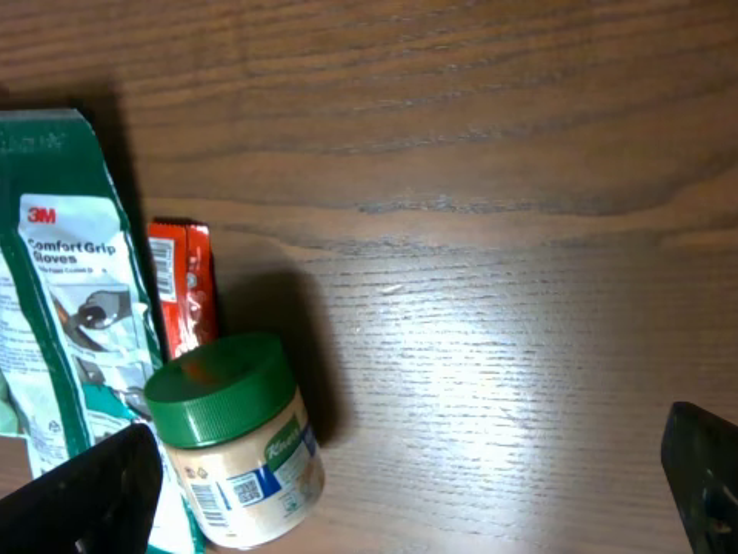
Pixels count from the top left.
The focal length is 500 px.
Were the wrist camera rolled upside down about its lens axis, would the package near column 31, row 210 show up to the right or left of the jar? Answer in JSON.
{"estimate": "right"}
Nudging the red snack bag near column 179, row 239 so it sits nearer the image's vertical centre line means moving it which way, right or left? Answer in JSON.
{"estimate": "right"}
Working rightmost-first in the camera view, which should be grasped before the other, the package or the jar? Answer in JSON.
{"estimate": "the jar"}
Would the red snack bag near column 179, row 239 have to move leftward in the picture to reach its centre? Answer in JSON.
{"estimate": "no"}
Going from the top of the image toward the bottom, which do you get to later: the jar or the package? Answer in JSON.
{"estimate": "the jar"}
Suppose a haze effect is added that grows stronger toward the bottom of the picture; which of the jar or the package looks hazier? Answer in JSON.
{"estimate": "the jar"}
